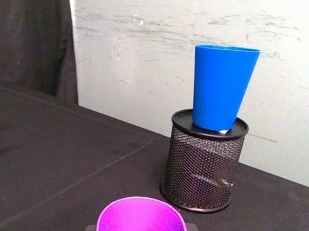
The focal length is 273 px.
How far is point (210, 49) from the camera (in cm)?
25.1
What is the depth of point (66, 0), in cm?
91.8
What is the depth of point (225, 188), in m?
0.309
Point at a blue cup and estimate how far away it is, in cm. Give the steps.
Pixel: (221, 87)
Edges: (194, 87), (245, 90)
Apparent size = √((245 − 194)² + (90 − 87)²) = 51 px
True size ≈ 5.0 cm
Distance from the camera = focal length × true size / apparent size = 273 × 5.0 / 51 = 26.8 cm
